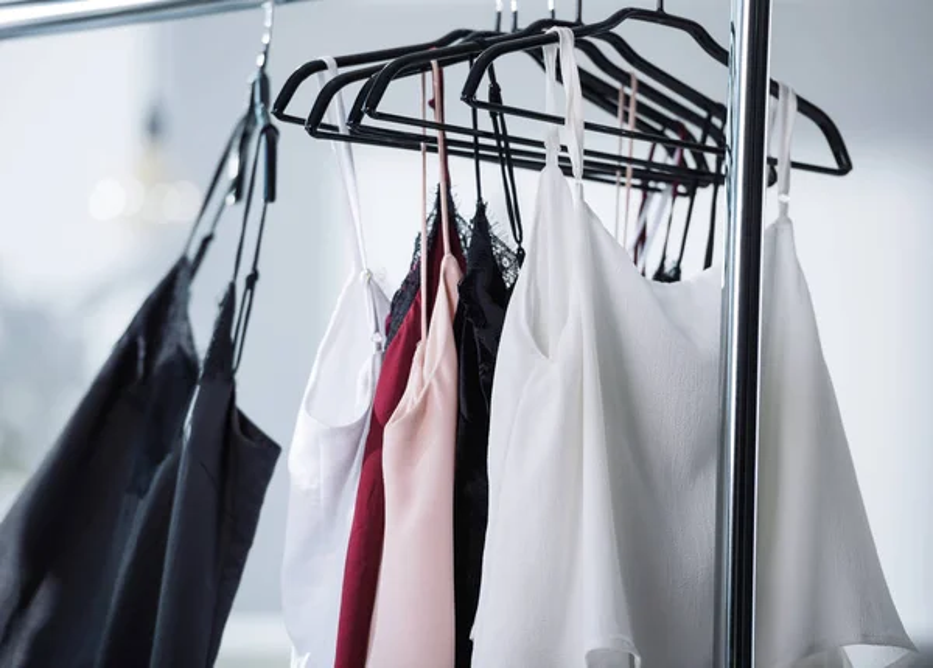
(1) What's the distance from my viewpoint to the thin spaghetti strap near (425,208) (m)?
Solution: around 1.33 m
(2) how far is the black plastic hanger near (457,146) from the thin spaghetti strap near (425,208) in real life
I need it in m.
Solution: around 0.06 m
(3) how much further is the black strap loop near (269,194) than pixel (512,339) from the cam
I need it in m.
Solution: around 0.24 m
